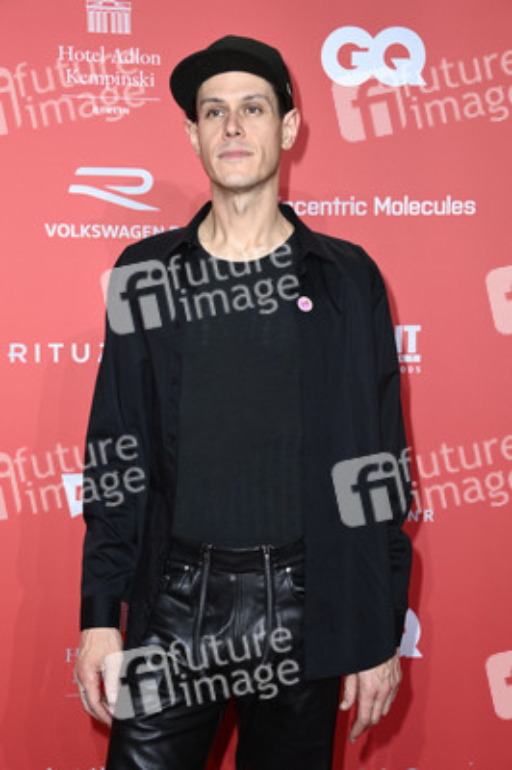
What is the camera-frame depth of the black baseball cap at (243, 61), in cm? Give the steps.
Edges: (169, 80), (291, 80)
Physical size across the view ≈ 20.4 cm
Size in the image = 291 - 169 = 122 px
Focal length ≈ 1500 px
Depth = focal length * physical size / size in the image = 1500 * 20.4 / 122 = 250.8 cm
